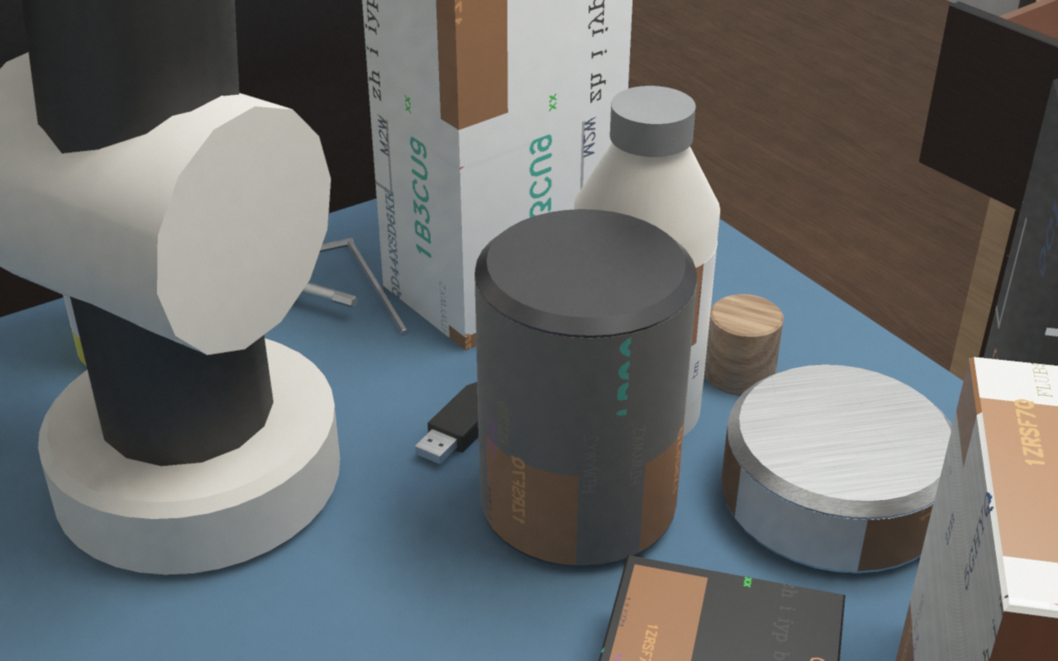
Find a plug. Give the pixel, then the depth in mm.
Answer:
(451,427), 534 mm

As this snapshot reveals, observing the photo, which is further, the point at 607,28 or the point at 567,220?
the point at 607,28

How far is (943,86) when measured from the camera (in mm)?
1130

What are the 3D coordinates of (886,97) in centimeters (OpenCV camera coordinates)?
(71.6, -46.8, 270.2)

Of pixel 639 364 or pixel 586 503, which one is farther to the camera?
pixel 586 503

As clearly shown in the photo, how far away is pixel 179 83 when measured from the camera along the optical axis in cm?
40.3

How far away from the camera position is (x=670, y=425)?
1.511 feet

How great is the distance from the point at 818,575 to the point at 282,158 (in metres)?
0.24

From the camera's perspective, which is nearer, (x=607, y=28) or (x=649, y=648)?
(x=649, y=648)

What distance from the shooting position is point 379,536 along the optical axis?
1.632 ft

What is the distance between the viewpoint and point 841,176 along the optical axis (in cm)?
244.0

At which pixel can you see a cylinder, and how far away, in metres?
(742, 342), 0.548 metres

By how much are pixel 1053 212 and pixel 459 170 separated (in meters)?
0.26

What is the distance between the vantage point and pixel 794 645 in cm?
41.8

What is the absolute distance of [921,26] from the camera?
298.9cm

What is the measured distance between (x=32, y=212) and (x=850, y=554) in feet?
0.97

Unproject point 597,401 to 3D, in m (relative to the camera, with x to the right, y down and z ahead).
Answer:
(0.022, 0.023, 0.436)

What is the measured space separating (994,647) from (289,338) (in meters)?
0.42

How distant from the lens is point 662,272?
0.44 metres
